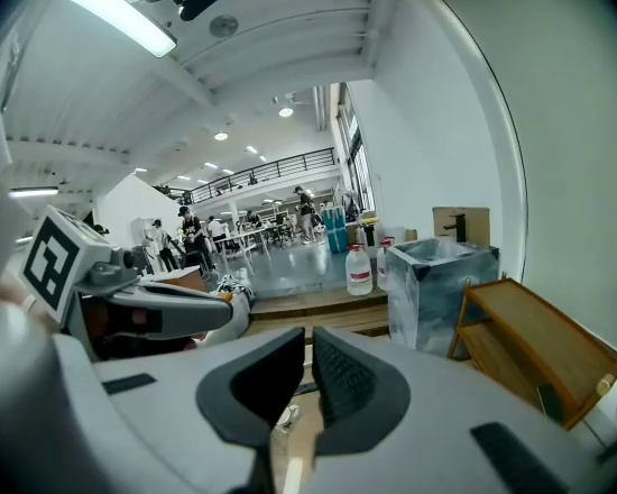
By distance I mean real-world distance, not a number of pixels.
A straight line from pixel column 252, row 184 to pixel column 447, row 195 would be 6.5 meters long.
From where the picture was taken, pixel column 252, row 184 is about 6.3 meters away.
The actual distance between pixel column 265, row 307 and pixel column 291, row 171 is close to 5.9 meters.
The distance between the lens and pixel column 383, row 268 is 1.6 meters.
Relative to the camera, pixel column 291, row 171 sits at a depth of 6.4 meters.
